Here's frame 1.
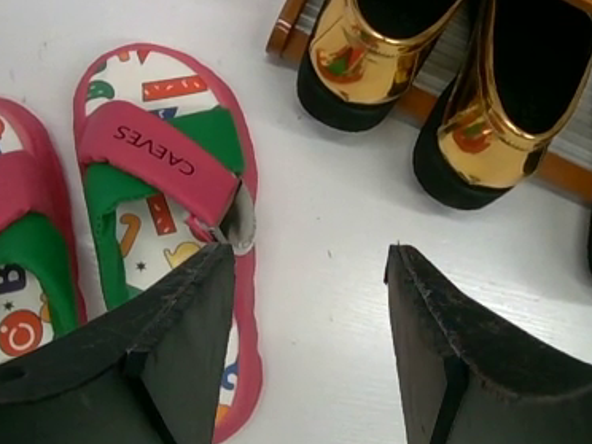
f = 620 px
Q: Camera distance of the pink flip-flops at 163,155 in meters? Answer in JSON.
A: {"value_m": 0.343}
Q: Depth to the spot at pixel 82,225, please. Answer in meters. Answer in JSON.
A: {"value_m": 0.415}
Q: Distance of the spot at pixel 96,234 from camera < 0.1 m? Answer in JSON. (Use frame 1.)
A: {"value": false}
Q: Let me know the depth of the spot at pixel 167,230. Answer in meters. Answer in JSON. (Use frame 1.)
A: {"value_m": 0.391}
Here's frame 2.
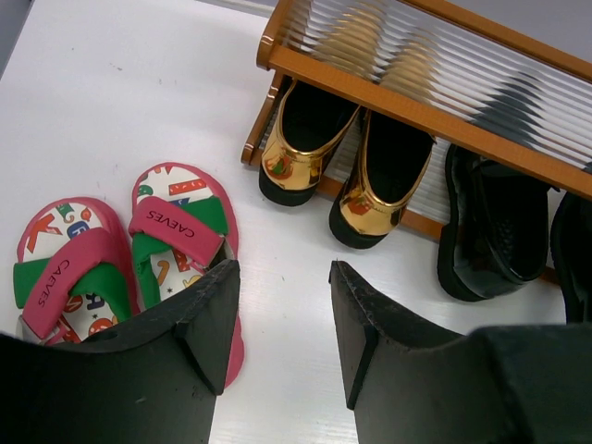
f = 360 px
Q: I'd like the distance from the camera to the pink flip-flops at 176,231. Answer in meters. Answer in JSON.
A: {"value_m": 0.340}
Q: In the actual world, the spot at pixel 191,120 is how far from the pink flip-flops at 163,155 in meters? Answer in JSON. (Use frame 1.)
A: {"value_m": 0.053}
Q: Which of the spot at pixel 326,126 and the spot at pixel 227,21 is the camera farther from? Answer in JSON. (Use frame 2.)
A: {"value": "spot at pixel 227,21"}
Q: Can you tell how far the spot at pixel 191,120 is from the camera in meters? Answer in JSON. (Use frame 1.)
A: {"value_m": 0.388}
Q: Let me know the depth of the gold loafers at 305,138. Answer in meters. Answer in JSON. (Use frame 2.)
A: {"value_m": 0.350}
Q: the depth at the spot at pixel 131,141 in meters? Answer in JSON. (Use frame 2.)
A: {"value_m": 0.444}
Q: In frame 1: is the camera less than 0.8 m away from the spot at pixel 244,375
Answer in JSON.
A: {"value": true}
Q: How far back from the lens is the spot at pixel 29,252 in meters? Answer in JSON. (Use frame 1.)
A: {"value_m": 0.332}
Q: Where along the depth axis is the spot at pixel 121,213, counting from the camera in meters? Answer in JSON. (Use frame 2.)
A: {"value_m": 0.421}
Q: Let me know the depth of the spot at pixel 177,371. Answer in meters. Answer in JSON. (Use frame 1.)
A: {"value_m": 0.101}
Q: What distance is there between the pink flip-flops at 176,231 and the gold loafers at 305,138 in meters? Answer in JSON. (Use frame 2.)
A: {"value_m": 0.151}
